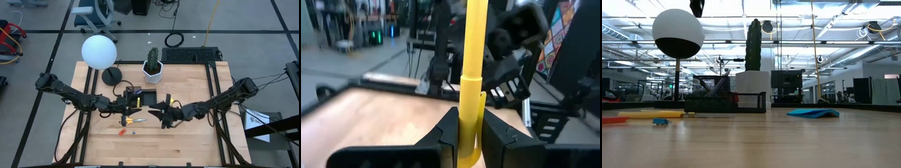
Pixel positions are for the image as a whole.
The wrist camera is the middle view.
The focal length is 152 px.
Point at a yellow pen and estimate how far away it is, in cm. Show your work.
Location: (470, 70)
Edge pixels: (460, 83), (481, 84)
Span in pixels = √((481 − 460)² + (84 − 83)²) = 21 px
Actual span ≈ 1.1 cm
Depth = focal length × actual span / span in pixels = 152 × 1.1 / 21 = 8.0 cm
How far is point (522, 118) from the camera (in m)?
0.603
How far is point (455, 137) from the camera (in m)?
0.065
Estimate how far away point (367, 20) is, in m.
4.600
